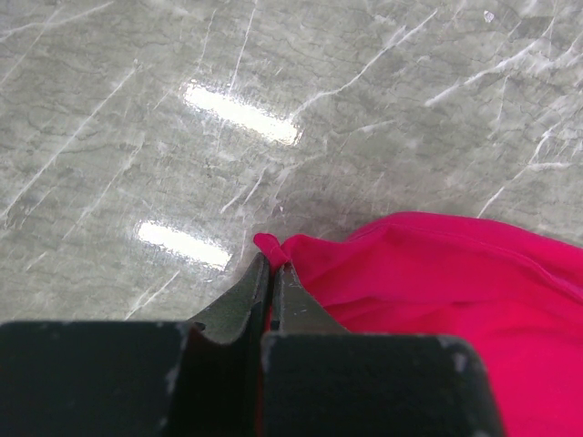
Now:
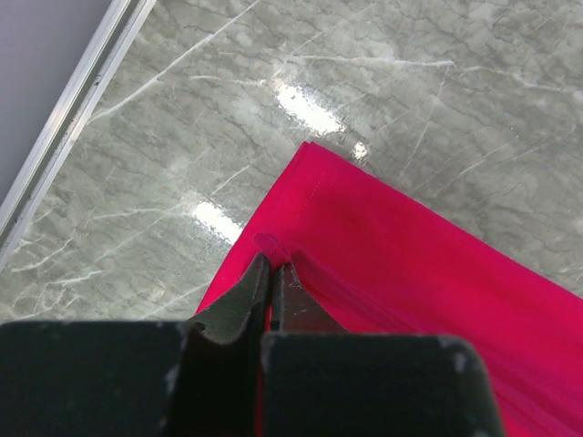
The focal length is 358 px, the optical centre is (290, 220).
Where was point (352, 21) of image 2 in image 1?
out of view
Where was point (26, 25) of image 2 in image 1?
out of view
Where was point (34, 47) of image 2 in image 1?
out of view
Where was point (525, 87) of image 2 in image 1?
out of view
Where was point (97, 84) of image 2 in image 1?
out of view
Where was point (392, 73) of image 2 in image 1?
out of view
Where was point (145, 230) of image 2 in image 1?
[28, 52]
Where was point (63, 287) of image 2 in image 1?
out of view
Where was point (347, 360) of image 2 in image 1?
on the gripper
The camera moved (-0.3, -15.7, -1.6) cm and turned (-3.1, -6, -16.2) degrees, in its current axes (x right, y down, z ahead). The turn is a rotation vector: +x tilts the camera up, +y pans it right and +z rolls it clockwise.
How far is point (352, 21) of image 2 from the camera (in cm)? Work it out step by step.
Same point in image 1: out of view, so can't triangulate
Depth ≈ 19.8 cm
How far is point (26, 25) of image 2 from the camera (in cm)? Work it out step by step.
Same point in image 1: out of view, so can't triangulate
Depth ≈ 20.7 cm
